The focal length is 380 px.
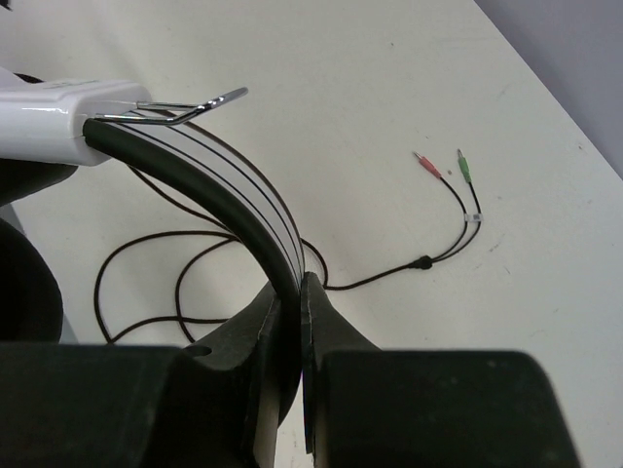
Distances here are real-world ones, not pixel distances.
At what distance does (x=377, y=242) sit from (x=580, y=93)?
370 mm

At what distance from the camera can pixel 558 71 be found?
0.54 meters

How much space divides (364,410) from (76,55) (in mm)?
605

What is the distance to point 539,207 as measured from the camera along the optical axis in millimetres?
503

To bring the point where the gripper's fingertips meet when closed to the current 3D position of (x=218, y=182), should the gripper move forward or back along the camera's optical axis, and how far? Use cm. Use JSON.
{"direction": "back", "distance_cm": 4.9}

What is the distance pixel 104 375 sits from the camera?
0.03m

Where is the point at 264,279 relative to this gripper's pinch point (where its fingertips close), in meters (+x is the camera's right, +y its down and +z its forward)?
(-0.048, 0.029, 0.288)

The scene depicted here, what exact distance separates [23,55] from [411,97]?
0.51m

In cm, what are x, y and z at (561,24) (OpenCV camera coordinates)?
(33.5, -28.9, 50.7)

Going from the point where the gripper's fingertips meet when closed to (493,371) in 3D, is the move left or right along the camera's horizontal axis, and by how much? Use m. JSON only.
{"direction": "right", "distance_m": 0.022}

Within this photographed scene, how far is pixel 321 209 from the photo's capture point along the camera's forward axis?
0.47 metres

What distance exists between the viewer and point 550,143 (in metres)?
0.53

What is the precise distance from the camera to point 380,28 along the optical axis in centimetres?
55.3

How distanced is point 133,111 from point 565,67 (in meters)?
0.62

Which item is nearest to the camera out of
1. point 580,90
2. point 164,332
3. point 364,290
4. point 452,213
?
point 164,332

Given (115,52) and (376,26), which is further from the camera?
(376,26)

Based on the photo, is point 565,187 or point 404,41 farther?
point 404,41

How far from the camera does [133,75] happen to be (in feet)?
1.60

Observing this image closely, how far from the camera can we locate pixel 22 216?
425 mm

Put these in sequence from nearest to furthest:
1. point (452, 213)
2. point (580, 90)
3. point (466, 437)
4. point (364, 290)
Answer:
point (466, 437)
point (364, 290)
point (452, 213)
point (580, 90)

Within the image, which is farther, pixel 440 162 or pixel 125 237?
pixel 440 162

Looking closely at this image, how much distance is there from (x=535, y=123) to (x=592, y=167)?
0.324 ft

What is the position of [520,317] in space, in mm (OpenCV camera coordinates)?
(253, 94, 459)

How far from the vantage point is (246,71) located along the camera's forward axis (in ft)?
1.67

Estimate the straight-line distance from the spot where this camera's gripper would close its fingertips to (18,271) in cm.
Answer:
13.4

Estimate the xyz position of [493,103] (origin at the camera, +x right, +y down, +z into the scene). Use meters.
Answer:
(0.258, -0.194, 0.539)

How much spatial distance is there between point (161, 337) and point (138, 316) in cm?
3.4
